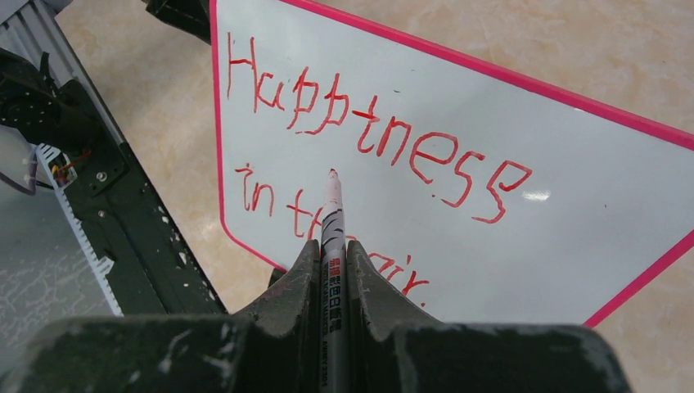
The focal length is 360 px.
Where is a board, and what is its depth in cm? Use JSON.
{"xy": [519, 187], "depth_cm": 22.4}
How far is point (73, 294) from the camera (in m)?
0.482
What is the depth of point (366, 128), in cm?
25.9
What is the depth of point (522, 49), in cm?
42.9
